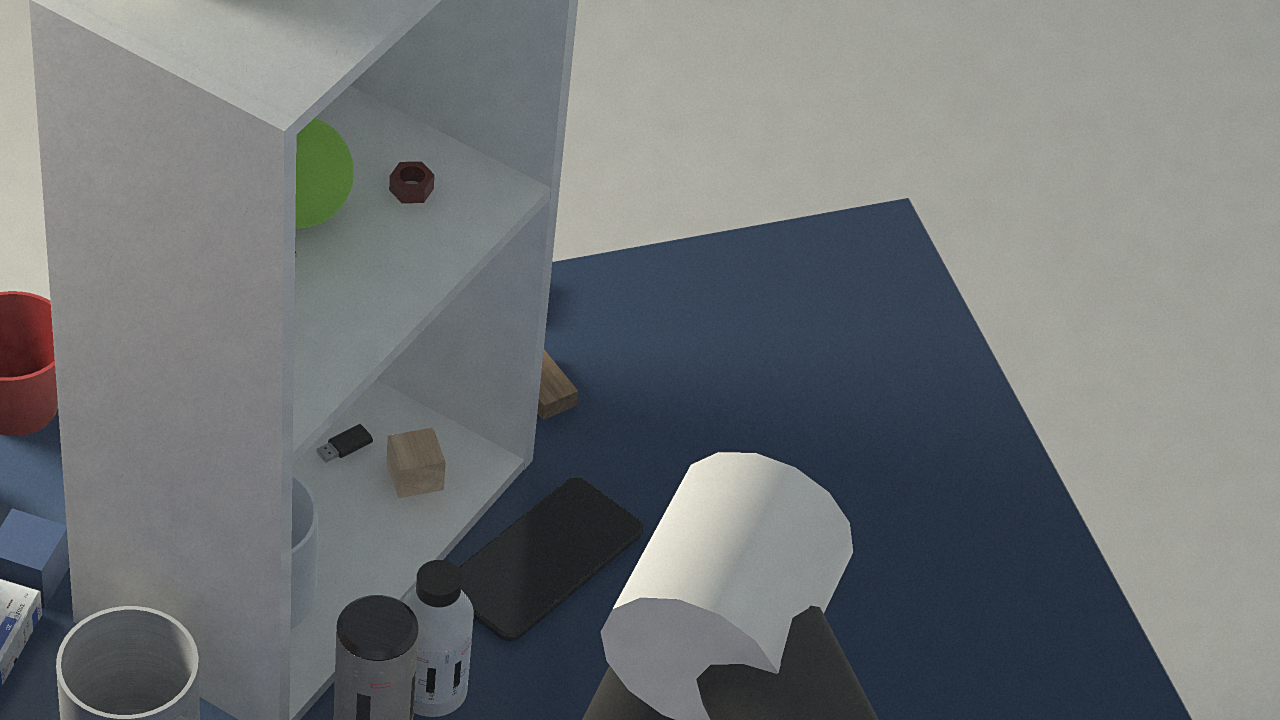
Prompt: What is the direct line distance between the phone at [546, 557] and point [1034, 205]? Use a full sentence.
Response: The distance of the phone at [546, 557] from point [1034, 205] is about 1.38 m.

Prompt: Is the block at [33, 553] more distant from the camera than 0.87 m?
Response: yes

Prompt: Is the gap between the camera and the phone at [546, 557] smaller than 5.4 m?
Response: yes

Prompt: Given the USB stick at [345, 443] and point [29, 86], return the one closer to the camera. Use a full sentence.
Response: Between the USB stick at [345, 443] and point [29, 86], the one that comes first in depth is the USB stick at [345, 443].

Prompt: Tell me the distance from the camera to point [196, 567]. Use a full sentence.
Response: Looking through the camera, point [196, 567] is about 2.03 m away.

